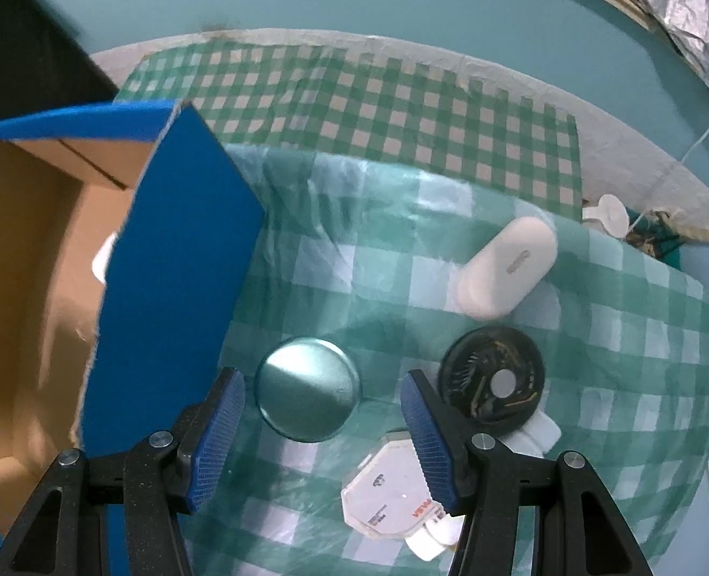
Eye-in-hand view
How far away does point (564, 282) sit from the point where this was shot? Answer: 188 mm
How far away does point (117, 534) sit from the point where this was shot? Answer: 90 mm
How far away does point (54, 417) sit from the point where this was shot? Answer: 174 mm
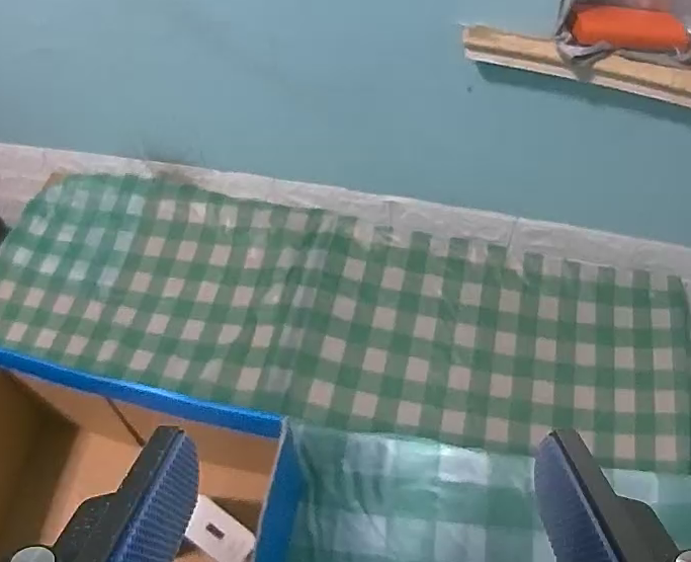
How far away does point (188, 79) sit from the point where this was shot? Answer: 859 mm
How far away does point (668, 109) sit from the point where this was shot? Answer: 693 mm
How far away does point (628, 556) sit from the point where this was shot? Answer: 76 mm
